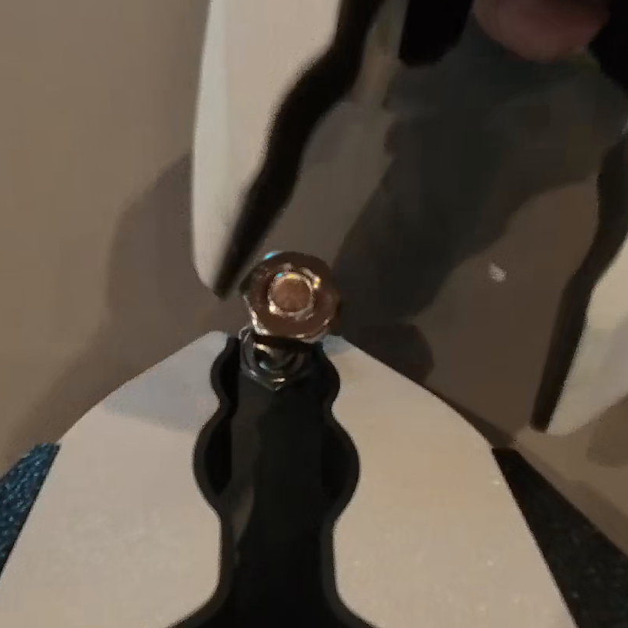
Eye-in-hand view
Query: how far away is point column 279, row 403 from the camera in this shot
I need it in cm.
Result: 14.3 centimetres.
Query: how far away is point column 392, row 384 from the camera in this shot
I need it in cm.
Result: 11.0 centimetres.
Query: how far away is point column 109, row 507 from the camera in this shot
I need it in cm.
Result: 8.0 centimetres.
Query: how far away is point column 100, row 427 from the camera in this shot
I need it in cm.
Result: 9.5 centimetres.
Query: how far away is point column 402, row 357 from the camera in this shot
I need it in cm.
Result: 15.2 centimetres.
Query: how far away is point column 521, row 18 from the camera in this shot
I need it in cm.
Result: 14.6 centimetres.
